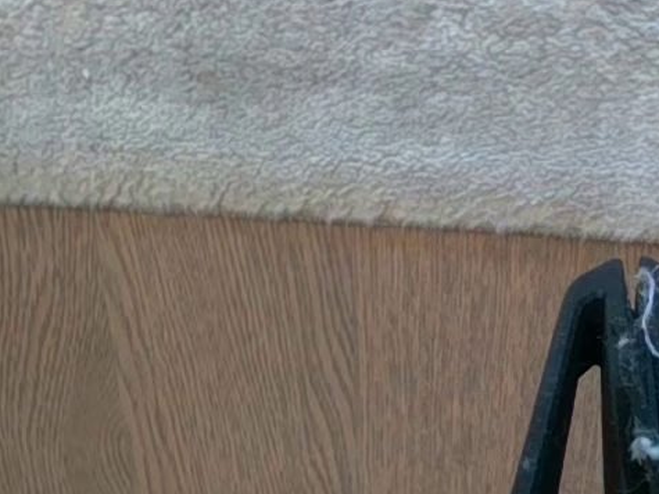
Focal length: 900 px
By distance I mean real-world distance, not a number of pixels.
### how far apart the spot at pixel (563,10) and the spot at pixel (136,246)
23.8 centimetres

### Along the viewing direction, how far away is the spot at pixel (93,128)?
45.8 centimetres

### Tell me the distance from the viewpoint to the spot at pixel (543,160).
40.7 centimetres

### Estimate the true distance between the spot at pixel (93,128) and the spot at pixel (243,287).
9.9 centimetres

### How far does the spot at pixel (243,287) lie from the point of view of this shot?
47.6 centimetres

